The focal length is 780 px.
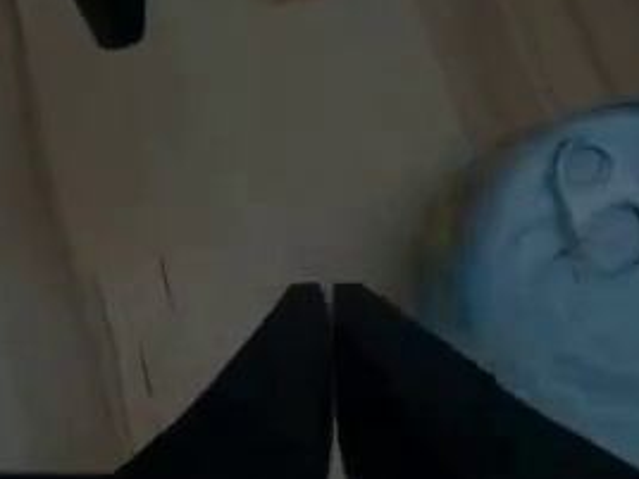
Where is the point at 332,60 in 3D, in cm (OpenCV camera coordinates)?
(0.3, -5.1, 22.0)

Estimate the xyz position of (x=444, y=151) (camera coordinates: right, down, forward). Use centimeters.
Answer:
(3.4, -2.5, 21.9)

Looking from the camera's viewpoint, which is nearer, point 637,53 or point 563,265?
point 563,265

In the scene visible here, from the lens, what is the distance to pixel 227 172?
0.205 m

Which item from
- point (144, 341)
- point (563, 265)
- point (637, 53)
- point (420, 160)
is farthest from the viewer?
point (637, 53)

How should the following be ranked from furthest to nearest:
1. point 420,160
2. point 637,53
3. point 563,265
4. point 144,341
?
1. point 637,53
2. point 420,160
3. point 144,341
4. point 563,265

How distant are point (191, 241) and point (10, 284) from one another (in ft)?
0.151

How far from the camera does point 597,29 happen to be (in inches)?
9.45

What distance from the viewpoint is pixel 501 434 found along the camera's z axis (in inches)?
2.62

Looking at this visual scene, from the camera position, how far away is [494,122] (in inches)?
8.85

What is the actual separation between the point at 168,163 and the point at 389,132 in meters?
0.062

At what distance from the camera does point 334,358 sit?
0.285 ft

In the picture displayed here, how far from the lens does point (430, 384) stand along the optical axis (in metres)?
0.075

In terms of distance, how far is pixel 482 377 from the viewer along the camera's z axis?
78 mm

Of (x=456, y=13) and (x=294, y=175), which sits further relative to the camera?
(x=456, y=13)

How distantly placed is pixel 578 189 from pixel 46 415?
131 millimetres

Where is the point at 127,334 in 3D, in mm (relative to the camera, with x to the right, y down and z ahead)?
(-47, 23, 189)

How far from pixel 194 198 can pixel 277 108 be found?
3.5 centimetres

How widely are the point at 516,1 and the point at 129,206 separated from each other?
13.3 centimetres

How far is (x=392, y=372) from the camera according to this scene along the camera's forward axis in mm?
78

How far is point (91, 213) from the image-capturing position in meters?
0.195

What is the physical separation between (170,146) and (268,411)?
14.5 cm

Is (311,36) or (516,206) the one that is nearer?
(516,206)
